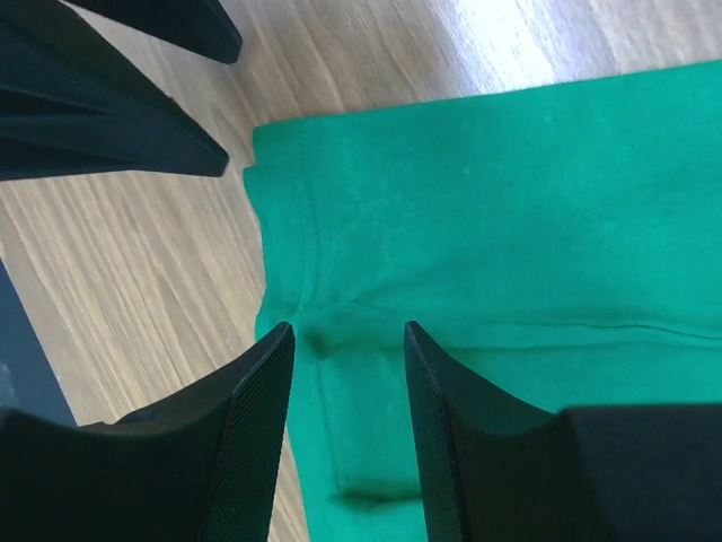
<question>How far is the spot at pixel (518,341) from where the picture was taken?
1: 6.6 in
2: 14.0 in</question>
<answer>1</answer>
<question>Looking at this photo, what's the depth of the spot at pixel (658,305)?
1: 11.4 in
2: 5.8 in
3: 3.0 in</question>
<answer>2</answer>
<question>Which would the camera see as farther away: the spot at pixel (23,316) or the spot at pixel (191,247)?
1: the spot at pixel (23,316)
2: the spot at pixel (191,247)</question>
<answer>1</answer>
